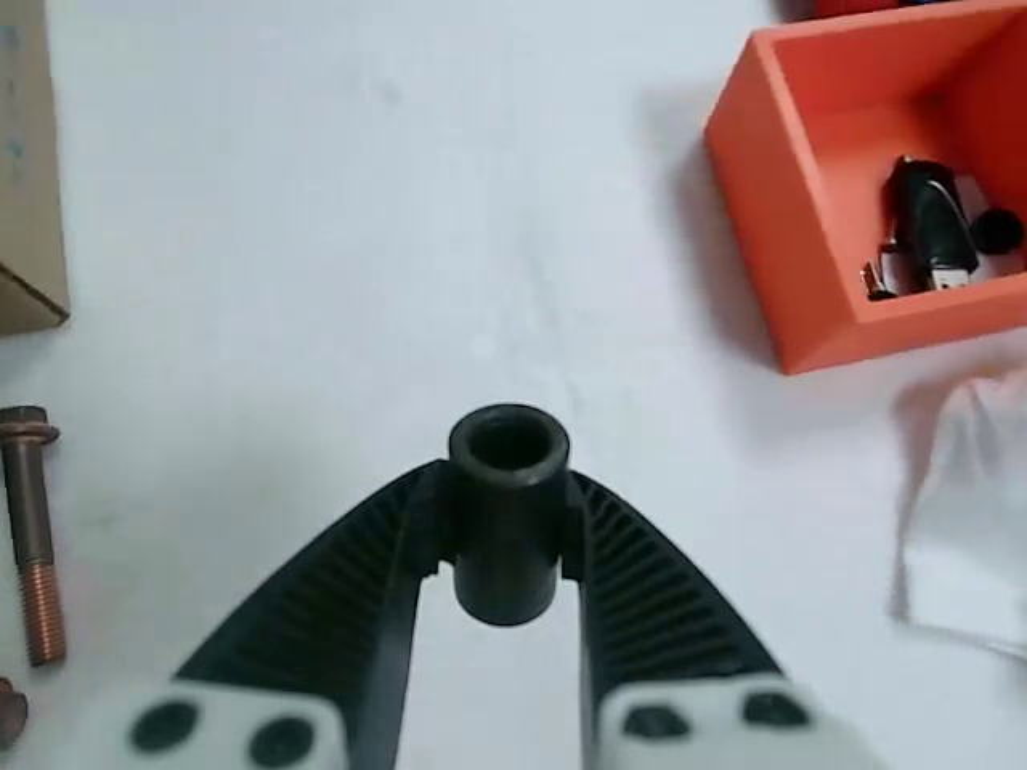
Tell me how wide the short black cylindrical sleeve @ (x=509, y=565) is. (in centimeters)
2.0 centimeters
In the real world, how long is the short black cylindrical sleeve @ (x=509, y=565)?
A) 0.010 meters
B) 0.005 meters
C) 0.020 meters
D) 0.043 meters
D) 0.043 meters
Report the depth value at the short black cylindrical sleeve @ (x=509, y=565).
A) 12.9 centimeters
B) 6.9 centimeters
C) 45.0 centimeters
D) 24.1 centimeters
A) 12.9 centimeters
